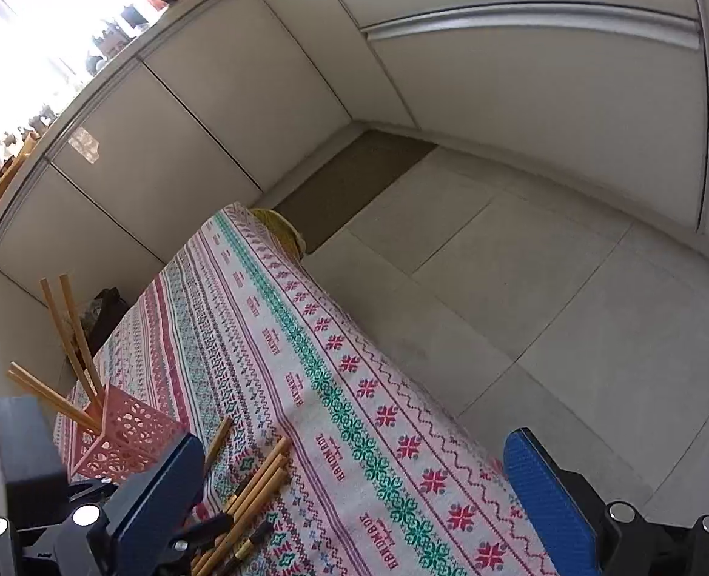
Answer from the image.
Say how far point [350, 396] is from point [165, 54].
Options: 109 cm | 12 cm | 25 cm | 52 cm
Answer: 109 cm
Is point [209, 89] farther from the camera than point [348, 538], or is it the other way around?
Options: point [348, 538] | point [209, 89]
Answer: point [209, 89]
Which object lies further away from the lens, point [350, 396] or point [212, 122]?
Options: point [212, 122] | point [350, 396]
Answer: point [212, 122]
Estimate, in the real 3D scene, the distance from point [162, 294] to point [348, 538].
Options: 50 cm | 28 cm
Answer: 50 cm
Please compute the straight-line distance between point [212, 122] and point [379, 433].
Options: 107 cm | 300 cm | 64 cm | 179 cm
Answer: 107 cm
Along the viewing direction, how far away is point [165, 54]?
Options: 186 cm | 55 cm | 123 cm | 82 cm
Answer: 82 cm
Depth reading at point [162, 294]?
Options: 14 cm | 7 cm | 28 cm | 56 cm
Answer: 56 cm
Camera-to-point [379, 433] range?
Options: 48 cm | 22 cm | 5 cm | 10 cm
Answer: 22 cm
